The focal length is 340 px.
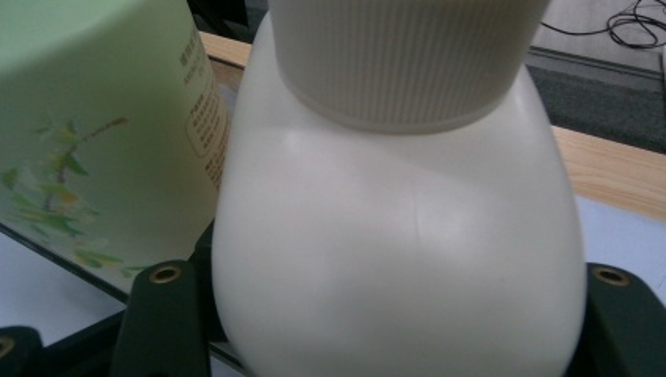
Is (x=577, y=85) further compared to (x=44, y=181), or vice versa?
(x=577, y=85)

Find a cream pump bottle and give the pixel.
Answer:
[393, 236]

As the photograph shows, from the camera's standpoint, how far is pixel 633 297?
6.9cm

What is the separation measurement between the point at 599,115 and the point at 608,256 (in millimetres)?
1240

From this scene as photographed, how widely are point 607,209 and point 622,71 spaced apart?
1465mm

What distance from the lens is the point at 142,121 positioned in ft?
0.274

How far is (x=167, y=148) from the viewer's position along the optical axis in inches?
3.69

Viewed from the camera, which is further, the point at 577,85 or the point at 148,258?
the point at 577,85

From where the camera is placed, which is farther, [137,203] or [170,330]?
[137,203]

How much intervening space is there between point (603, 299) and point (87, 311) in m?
0.265

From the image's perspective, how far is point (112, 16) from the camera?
0.067m

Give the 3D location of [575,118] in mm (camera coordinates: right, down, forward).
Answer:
(841, -240, 1171)

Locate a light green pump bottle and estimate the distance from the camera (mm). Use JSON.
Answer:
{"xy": [96, 118], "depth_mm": 74}

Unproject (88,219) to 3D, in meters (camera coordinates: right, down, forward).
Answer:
(-0.066, 0.008, 0.092)

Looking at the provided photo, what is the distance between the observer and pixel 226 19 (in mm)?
1381

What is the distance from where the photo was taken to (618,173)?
28.8 cm

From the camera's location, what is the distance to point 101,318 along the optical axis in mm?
215

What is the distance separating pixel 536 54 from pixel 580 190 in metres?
1.361

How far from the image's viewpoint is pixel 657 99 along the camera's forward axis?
1.208 m
